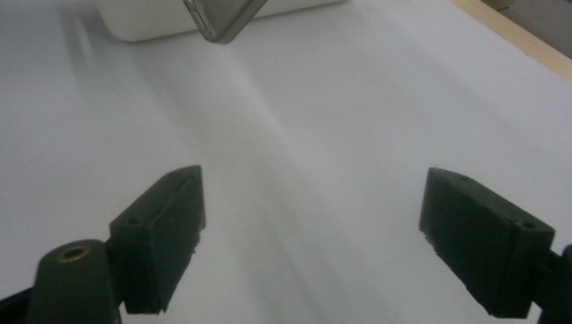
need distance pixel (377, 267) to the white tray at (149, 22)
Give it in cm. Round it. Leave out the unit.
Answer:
26
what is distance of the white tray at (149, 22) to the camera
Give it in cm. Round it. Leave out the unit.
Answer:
24
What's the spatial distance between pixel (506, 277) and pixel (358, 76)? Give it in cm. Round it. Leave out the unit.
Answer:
22
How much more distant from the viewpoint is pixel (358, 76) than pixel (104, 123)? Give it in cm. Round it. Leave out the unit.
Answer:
5
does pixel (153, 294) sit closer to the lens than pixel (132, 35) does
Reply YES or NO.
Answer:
YES
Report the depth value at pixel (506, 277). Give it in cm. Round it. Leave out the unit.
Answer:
7
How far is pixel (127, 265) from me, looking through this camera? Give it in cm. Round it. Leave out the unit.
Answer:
6
